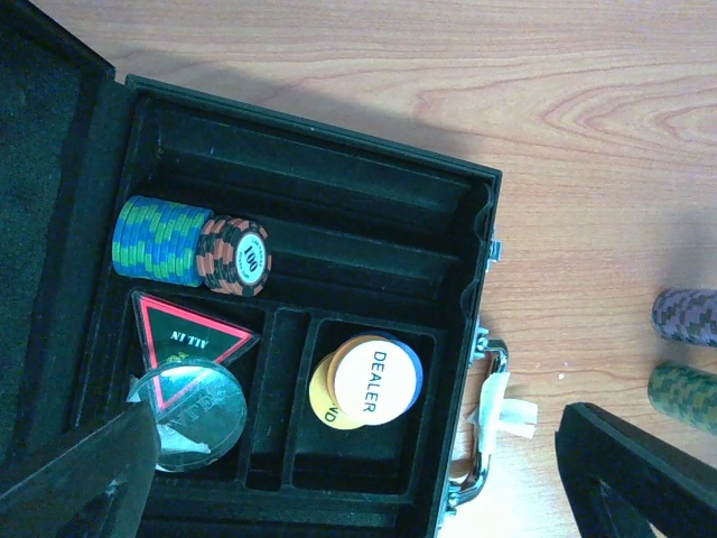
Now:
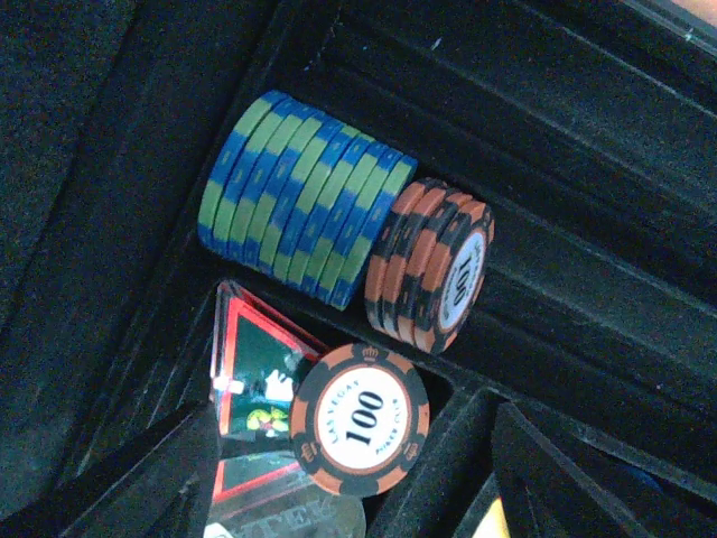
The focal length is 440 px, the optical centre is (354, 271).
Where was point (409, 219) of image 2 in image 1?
[209, 235]
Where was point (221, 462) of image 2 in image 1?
[157, 387]
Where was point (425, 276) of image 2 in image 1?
[222, 258]
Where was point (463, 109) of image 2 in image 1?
[236, 177]
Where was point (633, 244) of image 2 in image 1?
[339, 220]
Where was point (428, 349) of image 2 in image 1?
[240, 293]
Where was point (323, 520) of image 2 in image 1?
[220, 401]
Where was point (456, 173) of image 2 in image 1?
[236, 210]
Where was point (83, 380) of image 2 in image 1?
[73, 351]
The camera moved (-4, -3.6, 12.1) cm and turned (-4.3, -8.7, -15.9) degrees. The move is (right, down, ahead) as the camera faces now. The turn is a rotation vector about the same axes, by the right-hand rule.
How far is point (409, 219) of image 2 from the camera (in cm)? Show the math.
In image 1: (209, 235)
Lens distortion: small
With the camera's turn undone = (209, 235) rotated by (4.3, 8.7, 15.9) degrees = (297, 175)
Parallax in x = 297 - 409 = -112 px
Pixels from centre = 297 - 354 = -57 px
Depth = (focal length * move right - pixels from centre * move ahead) / parallax = (440 * (-4) - (-57) * 12.1) / (-112) = (-1760 - (-689.7)) / (-112) = -1070.3 / (-112) = 9.6 cm
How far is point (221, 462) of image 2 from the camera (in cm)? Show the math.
In image 1: (157, 387)
Lens distortion: small
With the camera's turn undone = (157, 387) rotated by (4.3, 8.7, 15.9) degrees = (216, 302)
Parallax in y = 302 - 462 = -160 px
Pixels from centre = 302 - 271 = 31 px
Depth = (focal length * move down - pixels from centre * move ahead) / parallax = (440 * (-3.6) - 31 * 12.1) / (-160) = (-1584 - 375.1) / (-160) = -1959.1 / (-160) = 12.2 cm
